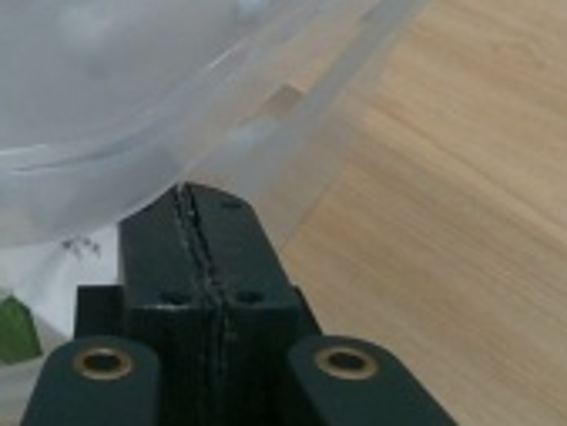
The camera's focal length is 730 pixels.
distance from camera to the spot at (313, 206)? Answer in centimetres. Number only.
26.3
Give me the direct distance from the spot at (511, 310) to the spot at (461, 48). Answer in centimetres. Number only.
11.6
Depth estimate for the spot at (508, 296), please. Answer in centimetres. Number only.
25.8
